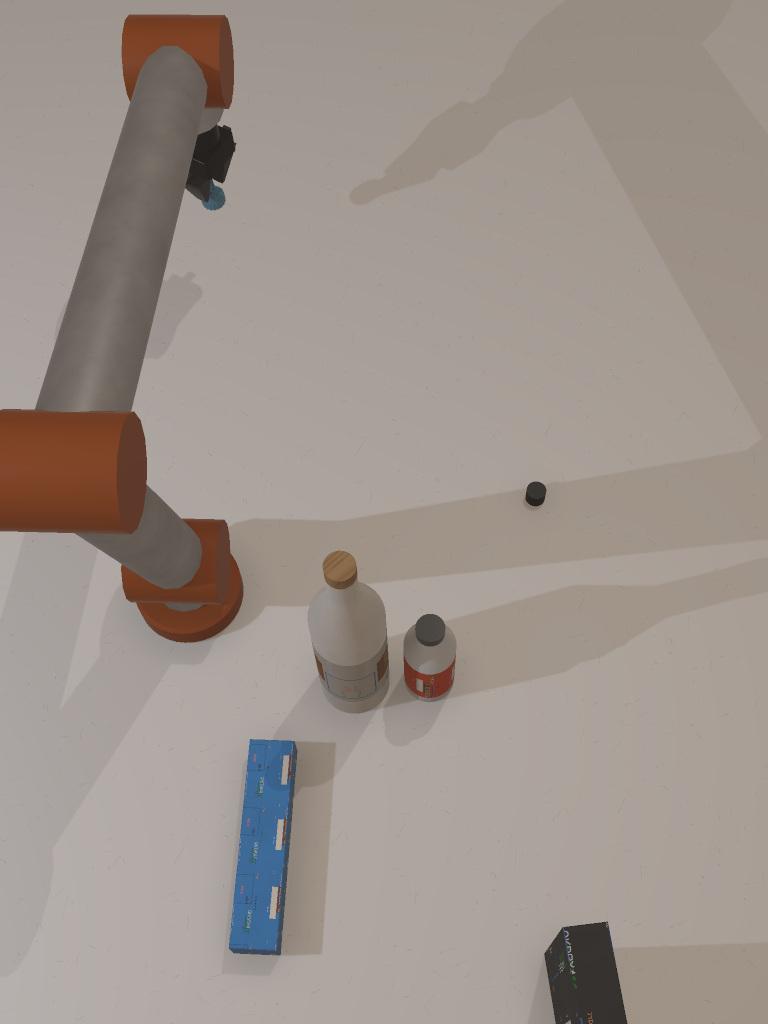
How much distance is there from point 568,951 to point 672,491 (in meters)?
0.594

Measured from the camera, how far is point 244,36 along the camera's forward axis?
1.797 metres

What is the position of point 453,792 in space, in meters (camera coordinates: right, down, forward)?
(0.073, 0.296, 1.267)

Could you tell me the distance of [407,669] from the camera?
1259mm

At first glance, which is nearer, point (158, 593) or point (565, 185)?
point (158, 593)

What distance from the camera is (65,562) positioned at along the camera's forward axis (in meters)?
1.403

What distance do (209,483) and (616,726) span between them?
553 mm

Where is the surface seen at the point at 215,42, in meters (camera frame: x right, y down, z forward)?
(-0.170, -0.473, 1.210)

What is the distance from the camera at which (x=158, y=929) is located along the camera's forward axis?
1.211 m

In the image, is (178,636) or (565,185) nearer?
(178,636)

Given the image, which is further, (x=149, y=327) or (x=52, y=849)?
(x=52, y=849)

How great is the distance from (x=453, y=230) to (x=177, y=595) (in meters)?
0.660

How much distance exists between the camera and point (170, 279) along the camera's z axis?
1590mm

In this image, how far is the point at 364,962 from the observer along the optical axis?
3.910ft

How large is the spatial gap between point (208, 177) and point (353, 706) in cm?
61.5

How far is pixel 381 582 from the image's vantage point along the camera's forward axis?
4.531 ft

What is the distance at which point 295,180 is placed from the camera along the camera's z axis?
166.4 cm

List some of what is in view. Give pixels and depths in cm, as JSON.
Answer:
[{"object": "bolt", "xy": [215, 198], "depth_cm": 144.0}, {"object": "cap", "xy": [535, 493], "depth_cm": 140.7}]
